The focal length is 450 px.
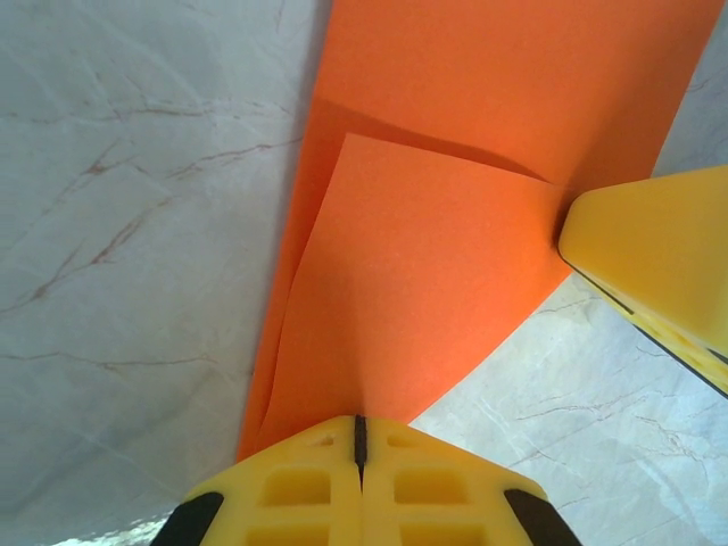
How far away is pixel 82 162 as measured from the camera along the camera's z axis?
57 mm

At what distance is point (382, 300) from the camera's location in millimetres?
86

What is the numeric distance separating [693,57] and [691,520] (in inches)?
9.07

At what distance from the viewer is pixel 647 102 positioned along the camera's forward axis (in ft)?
0.343

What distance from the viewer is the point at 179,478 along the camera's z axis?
79mm

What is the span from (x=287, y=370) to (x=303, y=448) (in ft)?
0.045

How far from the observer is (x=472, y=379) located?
0.108m

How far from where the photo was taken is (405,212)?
0.270 ft

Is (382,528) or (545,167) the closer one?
(382,528)

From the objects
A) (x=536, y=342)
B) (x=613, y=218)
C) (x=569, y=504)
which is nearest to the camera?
(x=613, y=218)

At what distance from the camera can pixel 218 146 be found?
6.4 centimetres

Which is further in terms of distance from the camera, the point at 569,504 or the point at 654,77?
the point at 569,504

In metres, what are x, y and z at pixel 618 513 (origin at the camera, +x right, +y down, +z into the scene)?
(0.105, 0.096, 0.178)

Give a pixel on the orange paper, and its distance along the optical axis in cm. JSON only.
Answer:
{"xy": [455, 137], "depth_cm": 8.3}

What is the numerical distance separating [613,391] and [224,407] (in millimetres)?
125

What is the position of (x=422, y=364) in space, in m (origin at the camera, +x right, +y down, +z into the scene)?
(0.014, 0.020, 0.097)

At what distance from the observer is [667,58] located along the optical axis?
0.339 feet

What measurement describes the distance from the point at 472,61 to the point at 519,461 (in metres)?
0.109
